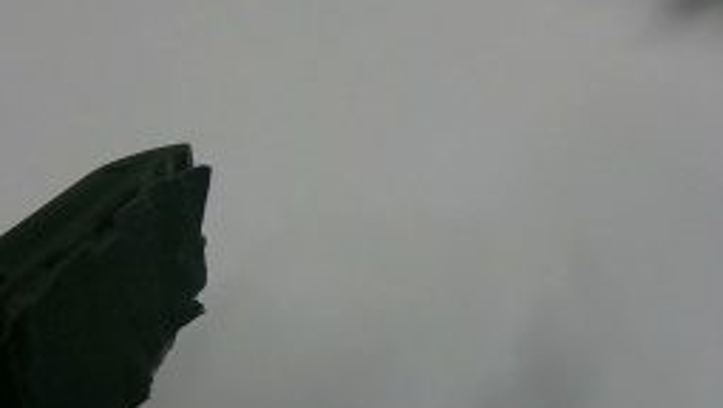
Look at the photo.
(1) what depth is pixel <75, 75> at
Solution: ~249 millimeters
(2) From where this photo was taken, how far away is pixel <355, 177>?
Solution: ~221 millimeters
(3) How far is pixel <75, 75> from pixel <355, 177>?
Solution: ~119 millimeters
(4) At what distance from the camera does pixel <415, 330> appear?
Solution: ~181 millimeters
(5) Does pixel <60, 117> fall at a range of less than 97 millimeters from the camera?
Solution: No
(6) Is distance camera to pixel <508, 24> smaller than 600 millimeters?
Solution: Yes
